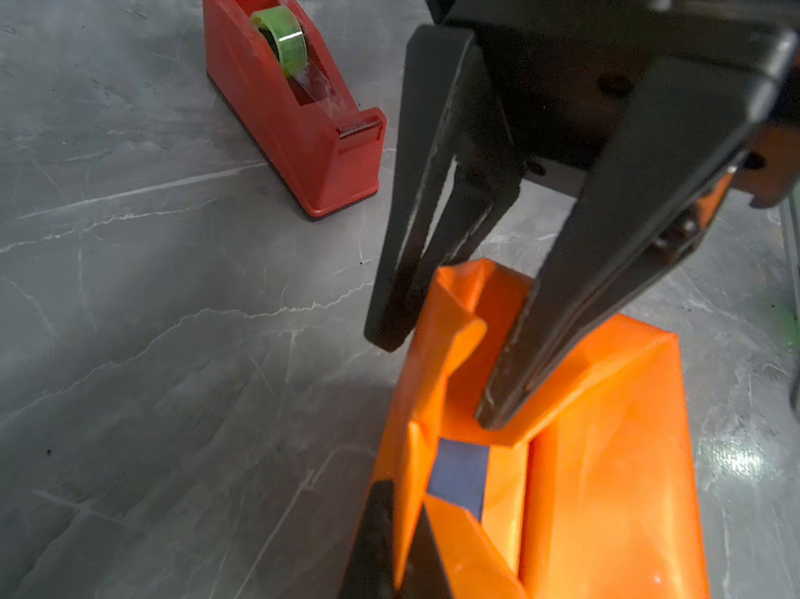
L/R offset to the green tape roll at x=282, y=39 from the tips?
2.7 in left.
The box at x=461, y=478: how far in front of the fingers, along the direction the hand points?
Roughly 0.4 in.
remaining gripper advance to the green tape roll at x=282, y=39?
Roughly 9.3 in.
Right or left: which way to slide the gripper toward the box at x=461, y=478?
Right.
In the tool frame, what's the up-or-down component of the offset to the red dispenser at x=289, y=101 from the tool axis?
2.2 in up.
How far does the arm still need to advance before the fingertips are even with the red dispenser at x=289, y=101?
Roughly 8.7 in.
Give the horizontal offset in the image from the fingertips to the red dispenser at x=289, y=101.
2.6 in left.
Up-down offset from the TCP line to the green tape roll at x=282, y=39, per the wrist camera?
3.5 in up.
